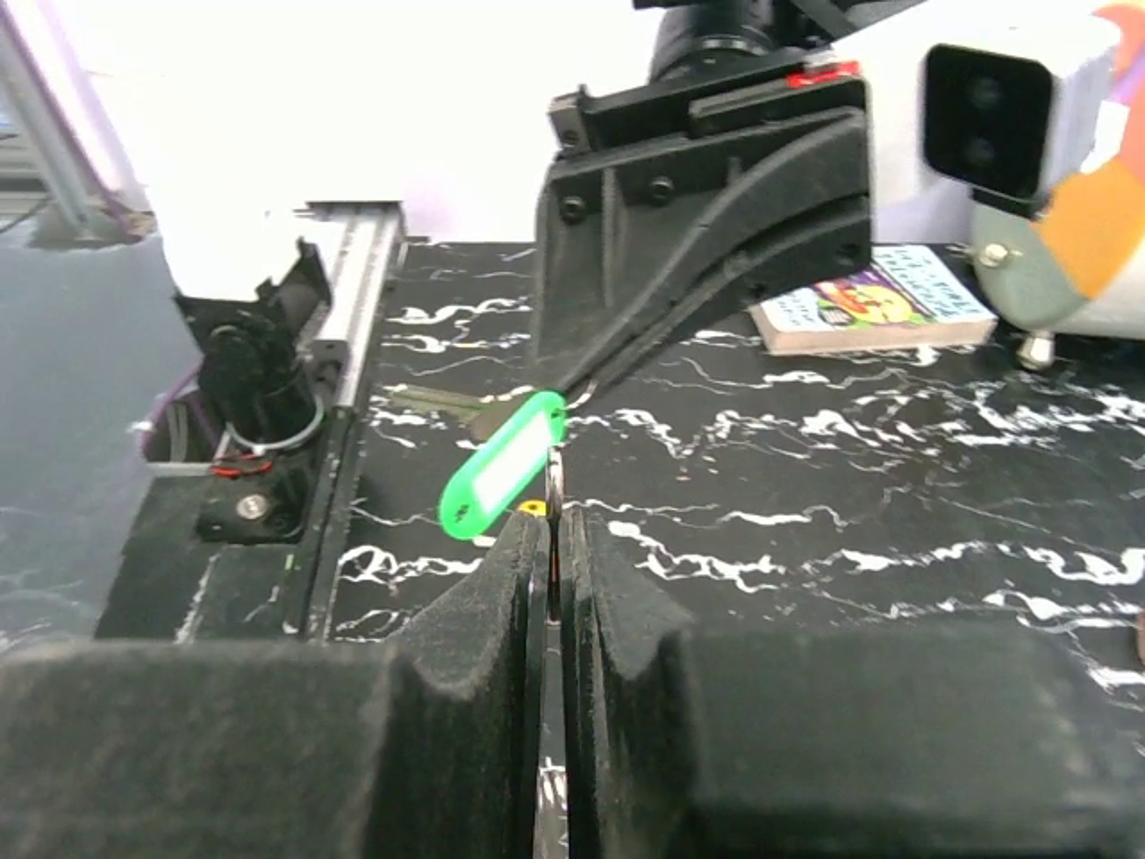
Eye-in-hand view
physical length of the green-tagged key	4.7cm.
